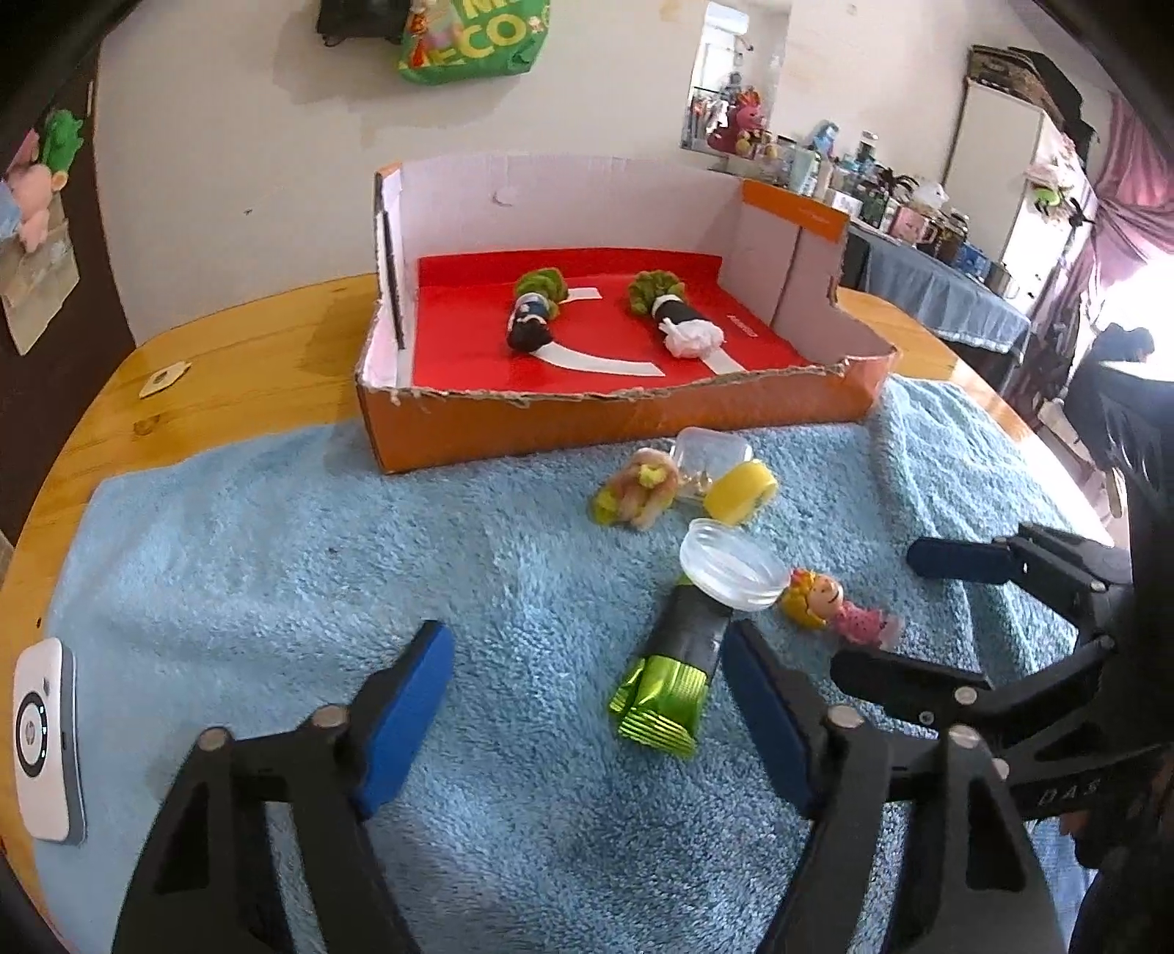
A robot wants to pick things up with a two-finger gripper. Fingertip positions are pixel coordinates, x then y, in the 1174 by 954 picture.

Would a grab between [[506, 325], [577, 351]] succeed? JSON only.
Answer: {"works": false, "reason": "slips"}

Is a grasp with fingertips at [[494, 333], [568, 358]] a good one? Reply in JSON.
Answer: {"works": true}

